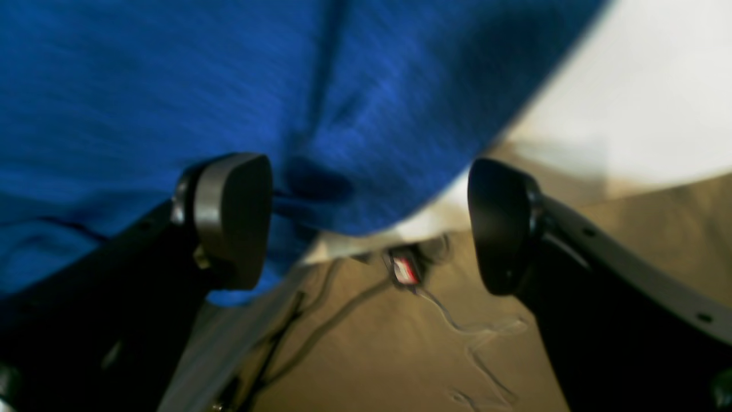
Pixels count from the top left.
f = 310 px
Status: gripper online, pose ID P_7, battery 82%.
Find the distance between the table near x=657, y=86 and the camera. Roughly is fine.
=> approx. 10 centimetres
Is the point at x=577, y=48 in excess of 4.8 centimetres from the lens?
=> yes
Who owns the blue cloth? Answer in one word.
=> Unknown
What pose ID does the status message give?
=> The pose ID is P_7.
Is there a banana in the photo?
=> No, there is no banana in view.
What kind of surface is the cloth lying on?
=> The cloth is lying on a white surface, with a brownish floor below it.
